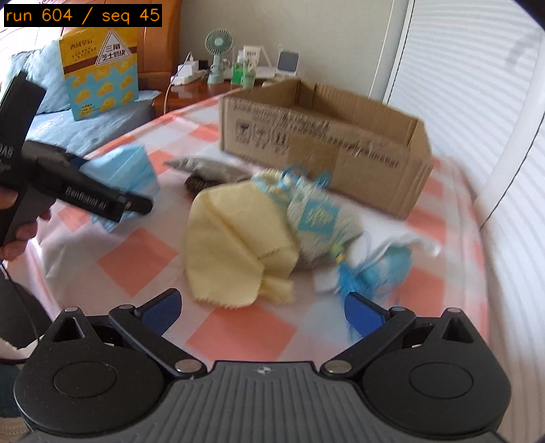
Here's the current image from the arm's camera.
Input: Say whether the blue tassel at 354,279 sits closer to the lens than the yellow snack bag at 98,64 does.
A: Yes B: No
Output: A
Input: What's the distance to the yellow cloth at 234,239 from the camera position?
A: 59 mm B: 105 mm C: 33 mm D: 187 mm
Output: D
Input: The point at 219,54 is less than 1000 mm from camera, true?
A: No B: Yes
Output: B
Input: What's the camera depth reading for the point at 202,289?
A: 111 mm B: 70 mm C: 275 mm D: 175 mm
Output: D
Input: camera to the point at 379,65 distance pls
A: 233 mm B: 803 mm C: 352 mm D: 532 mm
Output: B
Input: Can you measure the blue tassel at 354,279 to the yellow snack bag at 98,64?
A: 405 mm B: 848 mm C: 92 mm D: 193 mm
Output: B
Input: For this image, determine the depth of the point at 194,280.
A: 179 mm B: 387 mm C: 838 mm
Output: A
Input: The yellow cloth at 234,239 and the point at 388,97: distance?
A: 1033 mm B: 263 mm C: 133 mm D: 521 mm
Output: A
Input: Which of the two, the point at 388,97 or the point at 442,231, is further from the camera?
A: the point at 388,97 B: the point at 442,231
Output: A
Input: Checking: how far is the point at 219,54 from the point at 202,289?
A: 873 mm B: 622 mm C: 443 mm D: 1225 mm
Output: A
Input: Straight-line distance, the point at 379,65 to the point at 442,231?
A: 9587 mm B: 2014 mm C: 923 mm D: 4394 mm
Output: C
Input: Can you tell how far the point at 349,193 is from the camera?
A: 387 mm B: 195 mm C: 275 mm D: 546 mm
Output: C
